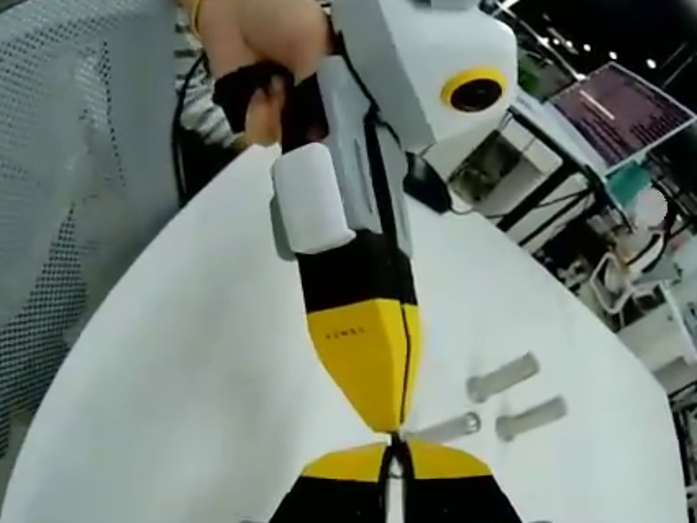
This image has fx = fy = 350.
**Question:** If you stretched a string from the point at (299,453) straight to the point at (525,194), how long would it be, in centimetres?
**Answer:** 210.4

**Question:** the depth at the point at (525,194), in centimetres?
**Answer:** 189.3

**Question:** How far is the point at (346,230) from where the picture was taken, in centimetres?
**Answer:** 9.9

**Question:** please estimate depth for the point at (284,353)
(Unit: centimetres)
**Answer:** 21.6

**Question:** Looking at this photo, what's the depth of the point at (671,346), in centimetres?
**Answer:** 218.7

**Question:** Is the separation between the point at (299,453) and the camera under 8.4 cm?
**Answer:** no

